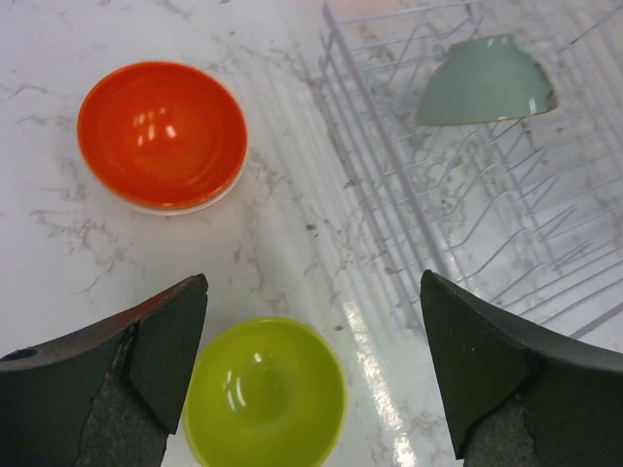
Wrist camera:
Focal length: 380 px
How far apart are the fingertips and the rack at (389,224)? around 24.2cm
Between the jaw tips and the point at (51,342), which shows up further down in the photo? the point at (51,342)
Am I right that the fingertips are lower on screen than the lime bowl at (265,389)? no
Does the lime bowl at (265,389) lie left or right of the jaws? left
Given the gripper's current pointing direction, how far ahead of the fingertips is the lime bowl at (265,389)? around 1.4cm
